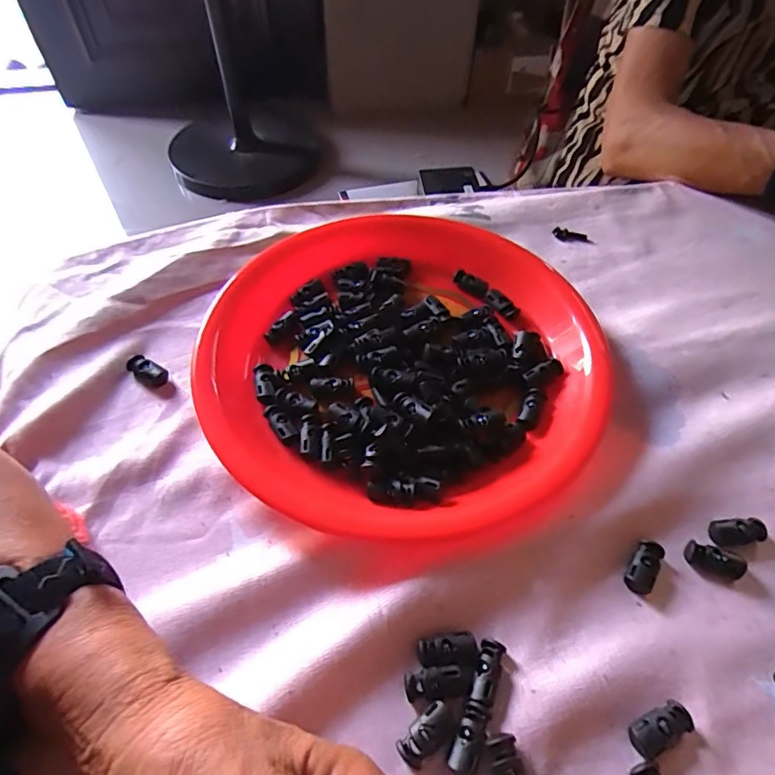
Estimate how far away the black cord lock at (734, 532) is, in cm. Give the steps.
Edge pixels: (708, 535), (767, 529)
Actual size ≈ 3.3 cm
Apparent size = √((767 − 708)² + (535 − 529)²) = 59 px
Focal length ≈ 520 px
Depth = focal length × actual size ÷ apparent size = 520 × 3.3 ÷ 59 = 29.1 cm
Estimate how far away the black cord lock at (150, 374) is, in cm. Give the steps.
Edge pixels: (128, 359), (165, 385)
Actual size ≈ 3.0 cm
Apparent size = √((165 − 128)² + (385 − 359)²) = 45 px
Depth = focal length × actual size ÷ apparent size = 520 × 3.0 ÷ 45 = 34.7 cm
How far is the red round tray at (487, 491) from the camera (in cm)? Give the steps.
Edge pixels: (189, 376), (612, 376)
Actual size ≈ 28.1 cm
Apparent size = 612 − 189 = 423 px
Depth = focal length × actual size ÷ apparent size = 520 × 28.1 ÷ 423 = 34.5 cm
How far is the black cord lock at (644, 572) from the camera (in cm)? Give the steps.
Edge pixels: (653, 541), (634, 593)
Actual size ≈ 3.0 cm
Apparent size = √((653 − 634)² + (593 − 541)²) = 55 px
Depth = focal length × actual size ÷ apparent size = 520 × 3.0 ÷ 55 = 28.4 cm
